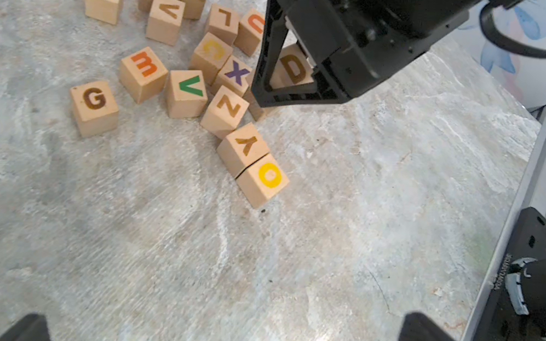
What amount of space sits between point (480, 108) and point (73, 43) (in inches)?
19.89

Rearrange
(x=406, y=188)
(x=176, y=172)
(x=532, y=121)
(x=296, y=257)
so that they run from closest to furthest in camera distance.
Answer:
(x=176, y=172)
(x=296, y=257)
(x=406, y=188)
(x=532, y=121)

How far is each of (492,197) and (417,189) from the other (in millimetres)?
108

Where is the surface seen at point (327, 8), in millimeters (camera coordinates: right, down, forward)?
(21, -62, 147)

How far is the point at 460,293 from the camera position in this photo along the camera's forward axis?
0.40 m

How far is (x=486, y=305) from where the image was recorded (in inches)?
16.01

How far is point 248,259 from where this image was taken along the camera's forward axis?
0.32 m

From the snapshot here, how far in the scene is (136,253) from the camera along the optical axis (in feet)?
0.91

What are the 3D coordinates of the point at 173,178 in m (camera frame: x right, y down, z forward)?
(-0.086, 0.005, 0.308)

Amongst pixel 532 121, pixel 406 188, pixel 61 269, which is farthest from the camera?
pixel 532 121

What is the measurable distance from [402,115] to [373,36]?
0.32 metres

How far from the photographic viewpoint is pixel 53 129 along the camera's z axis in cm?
27.6

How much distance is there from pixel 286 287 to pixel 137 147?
6.48 inches

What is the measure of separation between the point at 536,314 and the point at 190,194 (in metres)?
0.34

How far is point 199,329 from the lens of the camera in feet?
0.93

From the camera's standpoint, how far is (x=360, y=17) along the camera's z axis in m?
0.15

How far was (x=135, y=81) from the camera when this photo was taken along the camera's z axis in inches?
11.53

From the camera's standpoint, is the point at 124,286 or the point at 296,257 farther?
the point at 296,257

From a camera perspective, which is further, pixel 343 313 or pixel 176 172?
pixel 343 313

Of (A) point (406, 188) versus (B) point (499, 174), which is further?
(B) point (499, 174)

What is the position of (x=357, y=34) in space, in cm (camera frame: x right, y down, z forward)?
(3.4, -5.3, 15.2)

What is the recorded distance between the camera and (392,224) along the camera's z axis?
1.289 ft
